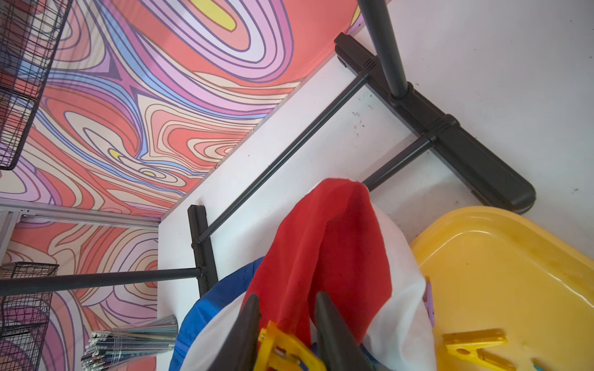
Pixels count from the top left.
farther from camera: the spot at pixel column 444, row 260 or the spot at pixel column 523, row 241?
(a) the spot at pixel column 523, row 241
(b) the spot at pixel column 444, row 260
(b)
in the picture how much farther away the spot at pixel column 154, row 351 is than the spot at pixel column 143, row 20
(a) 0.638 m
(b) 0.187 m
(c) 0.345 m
(b)
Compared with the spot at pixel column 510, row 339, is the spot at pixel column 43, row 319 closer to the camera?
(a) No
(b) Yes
(a)
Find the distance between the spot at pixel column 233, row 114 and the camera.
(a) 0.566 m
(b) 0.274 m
(a)
